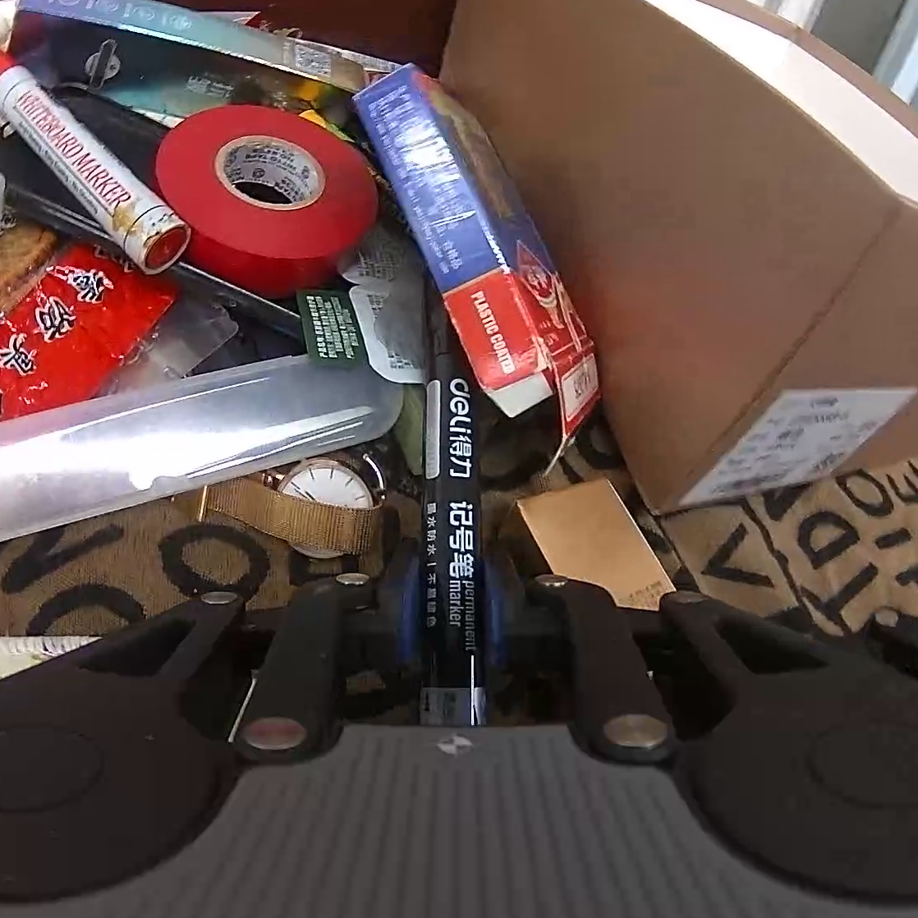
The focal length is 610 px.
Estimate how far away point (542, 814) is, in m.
0.05
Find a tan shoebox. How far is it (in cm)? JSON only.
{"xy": [750, 204], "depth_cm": 12.9}
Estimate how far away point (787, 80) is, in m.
0.36
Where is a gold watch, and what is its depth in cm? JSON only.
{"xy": [323, 496], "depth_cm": 15.5}
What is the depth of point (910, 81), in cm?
43.3
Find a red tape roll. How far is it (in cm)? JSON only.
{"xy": [266, 196], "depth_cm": 17.0}
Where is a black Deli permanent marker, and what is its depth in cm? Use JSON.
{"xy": [451, 475], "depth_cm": 14.1}
